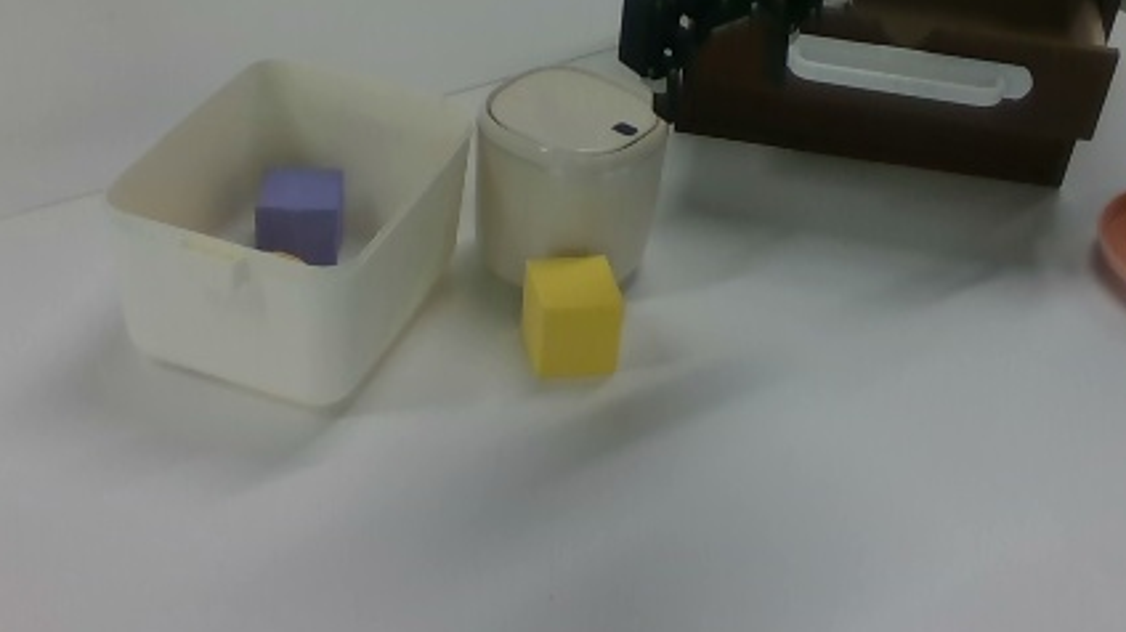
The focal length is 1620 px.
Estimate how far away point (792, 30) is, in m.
1.080
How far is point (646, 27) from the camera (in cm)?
100.6
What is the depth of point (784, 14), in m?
1.069
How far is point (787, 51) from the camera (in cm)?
109.0
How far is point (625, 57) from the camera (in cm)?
103.5
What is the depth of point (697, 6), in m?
1.023
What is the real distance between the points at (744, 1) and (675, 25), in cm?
4.7
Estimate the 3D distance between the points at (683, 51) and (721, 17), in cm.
3.3
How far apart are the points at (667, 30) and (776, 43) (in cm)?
9.2
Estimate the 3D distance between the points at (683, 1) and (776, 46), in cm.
10.4
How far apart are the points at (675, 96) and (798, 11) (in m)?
0.107
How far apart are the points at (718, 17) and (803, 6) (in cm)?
8.3
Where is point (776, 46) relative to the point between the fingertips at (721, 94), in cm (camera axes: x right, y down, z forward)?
3.8, -3.2, 0.1
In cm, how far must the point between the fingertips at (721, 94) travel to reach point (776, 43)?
5.1
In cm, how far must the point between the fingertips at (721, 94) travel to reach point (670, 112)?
5.1
